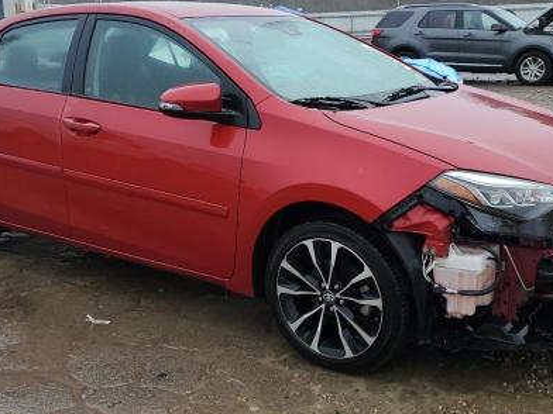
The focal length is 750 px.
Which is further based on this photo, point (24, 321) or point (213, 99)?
point (24, 321)

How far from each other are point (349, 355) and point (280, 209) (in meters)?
0.70

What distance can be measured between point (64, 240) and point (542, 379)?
8.65 feet

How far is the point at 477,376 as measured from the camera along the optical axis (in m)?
3.26

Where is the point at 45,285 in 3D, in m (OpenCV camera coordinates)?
(-1.36, 0.46, 4.47)

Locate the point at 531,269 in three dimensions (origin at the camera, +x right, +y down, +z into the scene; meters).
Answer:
(0.99, 0.24, 2.91)

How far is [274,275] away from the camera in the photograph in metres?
3.38

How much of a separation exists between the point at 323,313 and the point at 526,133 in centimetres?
125

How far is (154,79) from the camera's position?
382 cm

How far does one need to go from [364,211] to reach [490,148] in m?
0.60

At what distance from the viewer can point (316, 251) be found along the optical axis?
3.24m

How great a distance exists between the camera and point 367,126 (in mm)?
3208

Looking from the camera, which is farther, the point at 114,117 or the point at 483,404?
the point at 114,117

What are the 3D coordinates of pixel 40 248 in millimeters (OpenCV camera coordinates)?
(-1614, 284, 5156)

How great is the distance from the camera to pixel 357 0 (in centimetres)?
5747

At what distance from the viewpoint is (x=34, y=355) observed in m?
3.59

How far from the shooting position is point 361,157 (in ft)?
10.1

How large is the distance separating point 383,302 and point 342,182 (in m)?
0.52

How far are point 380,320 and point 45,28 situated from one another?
2688 mm

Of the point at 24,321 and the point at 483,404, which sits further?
the point at 24,321

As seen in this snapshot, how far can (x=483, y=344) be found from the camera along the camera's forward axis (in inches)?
117
